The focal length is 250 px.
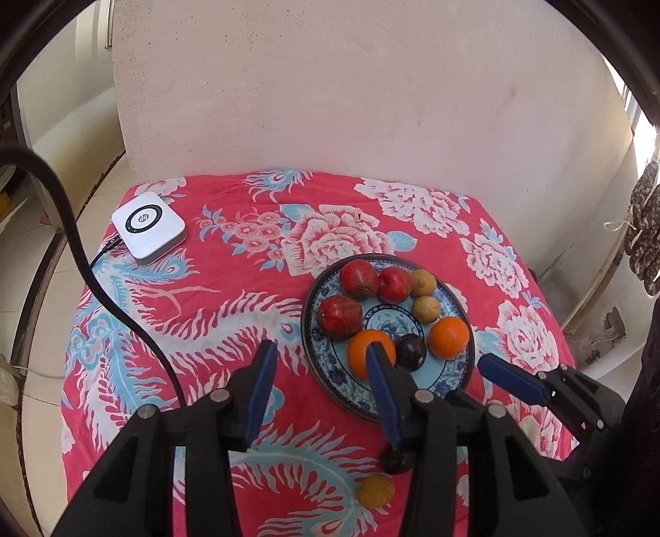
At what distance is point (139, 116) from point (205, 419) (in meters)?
0.306

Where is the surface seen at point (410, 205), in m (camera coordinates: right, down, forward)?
(0.123, -0.105, 0.314)

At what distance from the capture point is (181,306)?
17.5 centimetres

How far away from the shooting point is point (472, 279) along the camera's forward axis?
0.253 metres

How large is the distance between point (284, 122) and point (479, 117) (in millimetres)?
280

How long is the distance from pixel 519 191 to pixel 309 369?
0.545 metres

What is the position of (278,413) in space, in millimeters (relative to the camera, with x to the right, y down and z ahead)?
(-26, 84, 146)

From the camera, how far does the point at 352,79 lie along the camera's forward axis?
21.1 centimetres

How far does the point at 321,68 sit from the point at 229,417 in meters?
0.300

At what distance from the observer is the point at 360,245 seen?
0.808 feet

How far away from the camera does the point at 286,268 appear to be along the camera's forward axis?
214 mm

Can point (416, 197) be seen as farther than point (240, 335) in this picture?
Yes

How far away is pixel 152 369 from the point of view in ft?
0.468

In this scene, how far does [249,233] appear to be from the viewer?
0.232m

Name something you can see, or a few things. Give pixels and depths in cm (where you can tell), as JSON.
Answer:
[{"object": "red cloth", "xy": [198, 331], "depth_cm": 16.7}, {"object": "tan fruit", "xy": [375, 490], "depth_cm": 10.7}, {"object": "plate", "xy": [326, 364], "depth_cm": 16.4}, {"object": "orange", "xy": [363, 351]}]

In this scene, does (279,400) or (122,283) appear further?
(122,283)

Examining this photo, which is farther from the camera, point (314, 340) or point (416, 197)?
point (416, 197)

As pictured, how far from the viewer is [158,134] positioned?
0.689 feet
